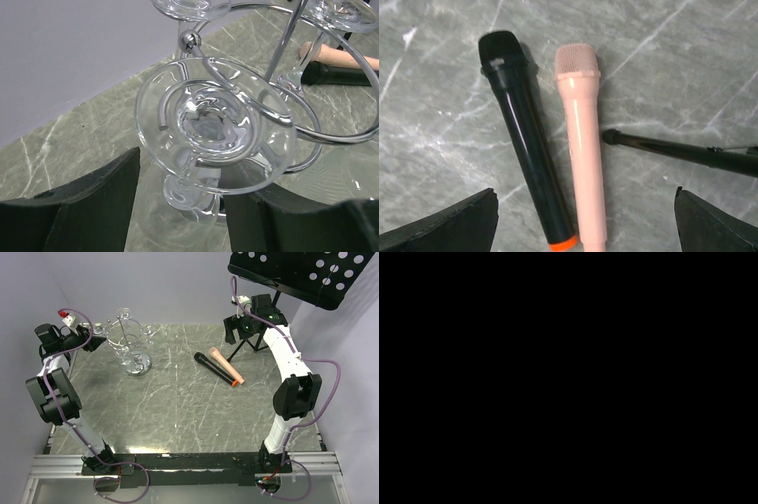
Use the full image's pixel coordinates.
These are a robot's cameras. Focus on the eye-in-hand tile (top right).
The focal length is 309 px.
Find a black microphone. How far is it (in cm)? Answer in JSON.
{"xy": [528, 145], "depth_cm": 32.4}
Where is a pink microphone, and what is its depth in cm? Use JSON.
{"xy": [583, 152], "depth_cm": 32.3}
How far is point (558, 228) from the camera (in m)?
0.338
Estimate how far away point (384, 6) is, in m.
0.345
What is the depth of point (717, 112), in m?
0.350
